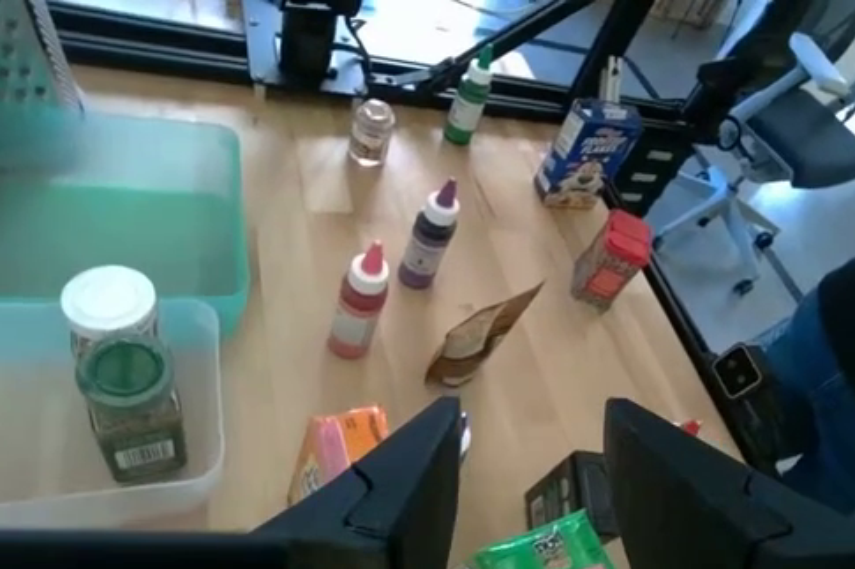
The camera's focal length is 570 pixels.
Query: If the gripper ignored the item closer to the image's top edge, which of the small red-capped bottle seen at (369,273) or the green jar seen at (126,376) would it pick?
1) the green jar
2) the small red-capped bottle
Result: 1) the green jar
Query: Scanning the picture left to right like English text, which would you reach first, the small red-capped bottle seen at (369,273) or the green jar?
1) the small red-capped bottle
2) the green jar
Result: 2) the green jar
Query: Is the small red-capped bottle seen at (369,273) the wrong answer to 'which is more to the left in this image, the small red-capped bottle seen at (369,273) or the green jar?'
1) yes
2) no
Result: 1) yes
